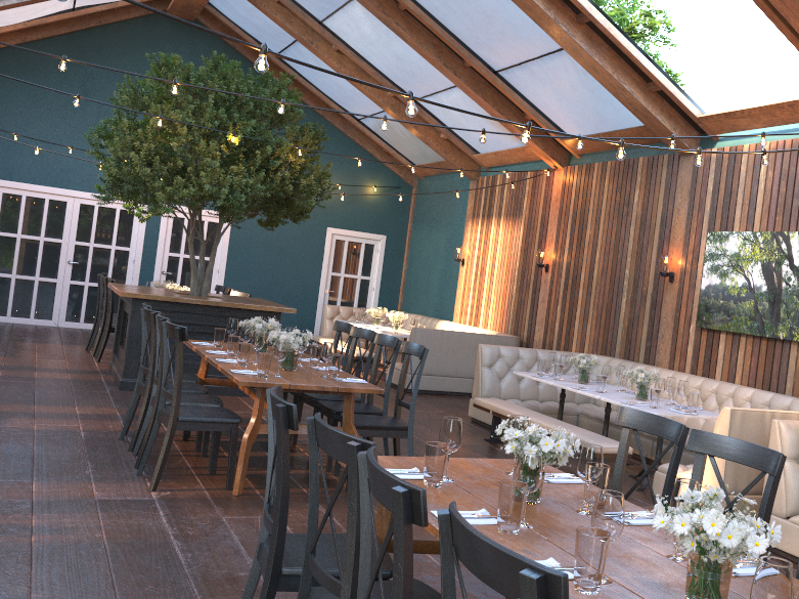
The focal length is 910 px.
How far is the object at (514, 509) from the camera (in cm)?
287.2
